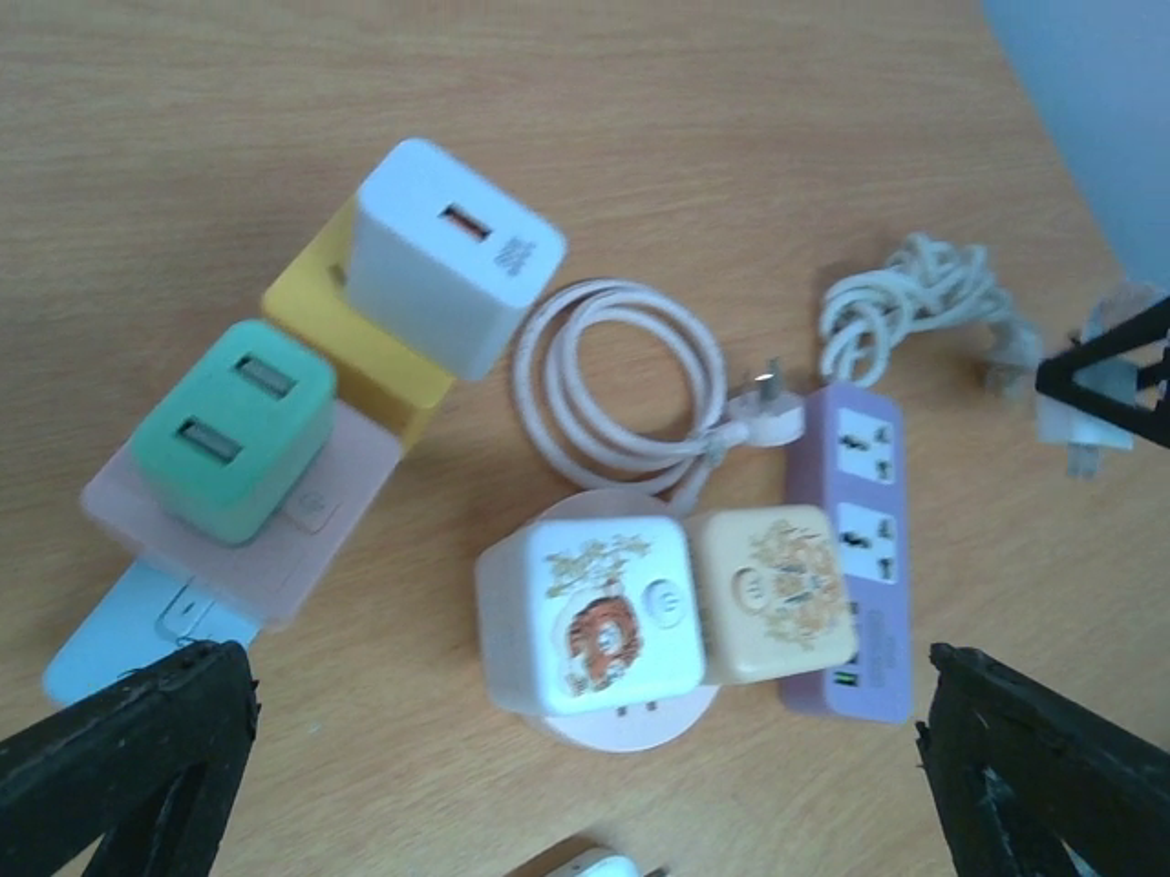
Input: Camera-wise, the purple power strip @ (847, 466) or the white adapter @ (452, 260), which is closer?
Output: The white adapter.
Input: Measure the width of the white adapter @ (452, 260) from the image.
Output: 4.8 cm.
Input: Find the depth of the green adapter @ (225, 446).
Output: 14.8 cm.
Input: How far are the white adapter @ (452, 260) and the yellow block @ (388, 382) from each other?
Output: 5.1 cm.
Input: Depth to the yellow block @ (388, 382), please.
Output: 21.1 cm.
